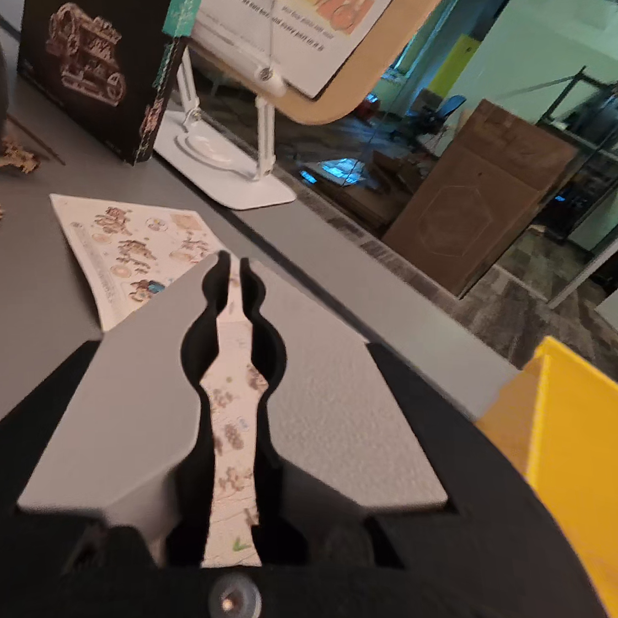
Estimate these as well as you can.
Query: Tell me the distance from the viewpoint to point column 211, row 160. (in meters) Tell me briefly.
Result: 0.536 m, roughly.
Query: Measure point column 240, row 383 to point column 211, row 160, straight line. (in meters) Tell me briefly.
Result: The distance is about 0.352 m.
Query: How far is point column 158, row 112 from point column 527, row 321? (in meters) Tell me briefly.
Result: Somewhere around 3.160 m.
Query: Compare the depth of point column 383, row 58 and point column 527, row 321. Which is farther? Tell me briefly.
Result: Farther: point column 527, row 321
